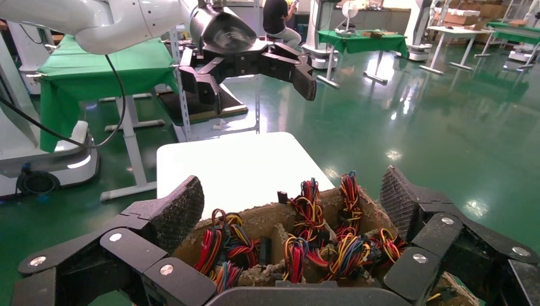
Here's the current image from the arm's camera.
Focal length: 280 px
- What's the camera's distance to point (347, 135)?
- 2.62 m
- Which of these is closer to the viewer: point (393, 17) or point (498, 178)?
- Point (498, 178)
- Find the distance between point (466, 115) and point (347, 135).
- 1.52 m
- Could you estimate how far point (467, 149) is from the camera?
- 2.44 m
